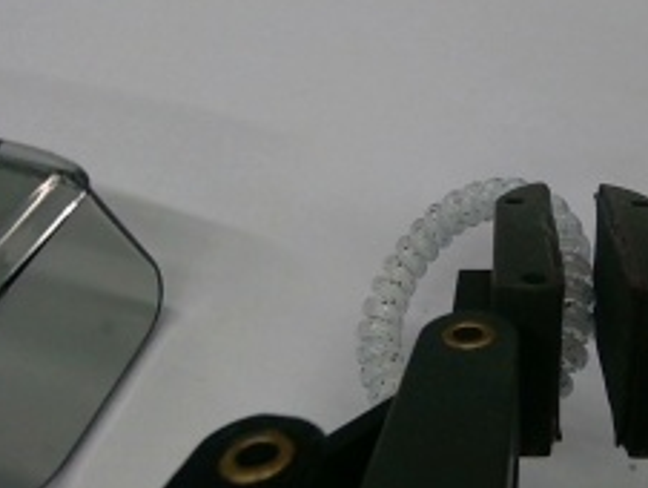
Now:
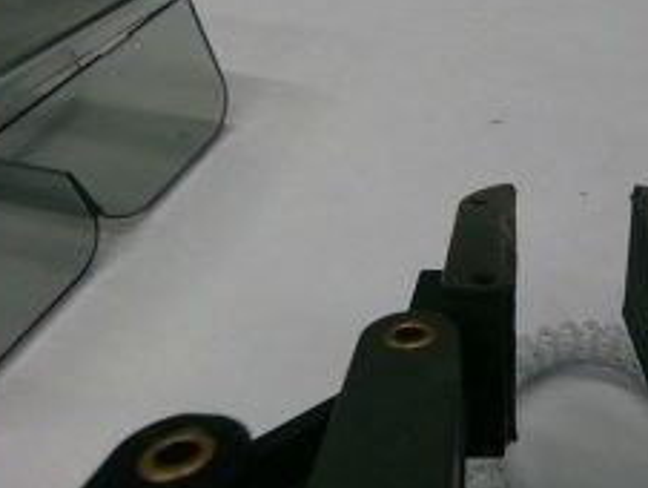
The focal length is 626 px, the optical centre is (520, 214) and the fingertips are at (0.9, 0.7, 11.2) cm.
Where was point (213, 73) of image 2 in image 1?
[143, 260]
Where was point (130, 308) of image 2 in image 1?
out of view
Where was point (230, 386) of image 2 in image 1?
out of view
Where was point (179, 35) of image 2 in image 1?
[90, 243]
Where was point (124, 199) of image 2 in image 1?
[29, 468]
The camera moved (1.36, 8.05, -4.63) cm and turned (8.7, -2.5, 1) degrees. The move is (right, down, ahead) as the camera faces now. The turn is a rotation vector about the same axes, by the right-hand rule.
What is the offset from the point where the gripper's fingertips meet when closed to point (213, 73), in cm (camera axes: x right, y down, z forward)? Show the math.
Match in image 1: (143, 260)
Lens distortion: small
Without the rotation = (143, 260) rotated by (-8.7, 2.5, -1) degrees = (173, 361)
Disparity in y = 361 - 73 = 288 px
Pixels from centre = 361 - 214 = 147 px
Depth = (focal length * move down - pixels from centre * move ahead) / disparity = (626 * 8.05 - 147 * (-4.63)) / 288 = (5039.3 - (-680.61)) / 288 = 5719.91 / 288 = 19.9 cm
Right of the camera = (x - centre x) * depth / focal length = (213 - 520) * 19.9 / 626 = -9.8 cm
Down from the camera = (y - centre y) * depth / focal length = (73 - 214) * 19.9 / 626 = -4.5 cm
Offset = (right, down, depth) - fingertips = (-9.8, -4.5, 19.9) - (0.9, 0.7, 11.2) = (-10.7, -5.2, 8.7) cm
Would the fingertips close on that exact spot? no
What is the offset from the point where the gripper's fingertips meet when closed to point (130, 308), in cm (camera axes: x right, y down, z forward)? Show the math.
Match in image 1: out of view, so can't triangulate
Depth by eye ≈ 15.5 cm
Right of the camera = (x - centre x) * depth / focal length = (130 - 520) * 15.5 / 626 = -9.7 cm
Down from the camera = (y - centre y) * depth / focal length = (308 - 214) * 15.5 / 626 = 2.3 cm
Offset = (right, down, depth) - fingertips = (-9.7, 2.3, 15.5) - (0.9, 0.7, 11.2) = (-10.6, 1.6, 4.3) cm
Would the fingertips close on that exact spot? no
